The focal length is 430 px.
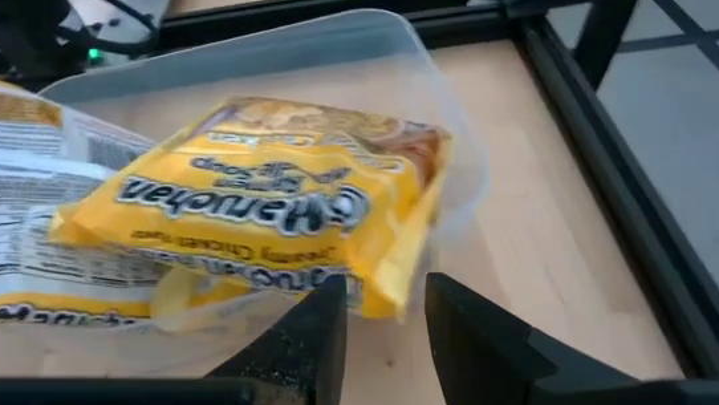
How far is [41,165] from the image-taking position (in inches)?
6.42

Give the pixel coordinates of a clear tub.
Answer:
[316,35]

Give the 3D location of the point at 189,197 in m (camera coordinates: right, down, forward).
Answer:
(-0.060, -0.002, 0.147)

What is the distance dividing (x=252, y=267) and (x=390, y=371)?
0.09m

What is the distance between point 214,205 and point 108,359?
0.13 m

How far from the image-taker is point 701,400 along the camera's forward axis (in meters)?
0.04

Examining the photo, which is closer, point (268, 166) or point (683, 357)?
point (268, 166)

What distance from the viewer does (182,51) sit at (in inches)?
12.85

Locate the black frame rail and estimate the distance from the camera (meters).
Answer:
[606, 122], 0.249 meters

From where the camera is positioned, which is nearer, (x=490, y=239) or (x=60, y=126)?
(x=60, y=126)

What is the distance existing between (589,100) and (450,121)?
82mm

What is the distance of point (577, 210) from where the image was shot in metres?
0.24

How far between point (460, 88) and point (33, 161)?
0.831 ft

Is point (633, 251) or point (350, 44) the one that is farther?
point (350, 44)

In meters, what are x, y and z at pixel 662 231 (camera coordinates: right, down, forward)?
(0.143, 0.014, 0.207)

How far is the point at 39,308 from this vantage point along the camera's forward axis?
0.433 ft

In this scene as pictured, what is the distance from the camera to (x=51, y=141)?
0.17 meters

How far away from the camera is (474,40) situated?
1.098 feet

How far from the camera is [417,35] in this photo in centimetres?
32.7
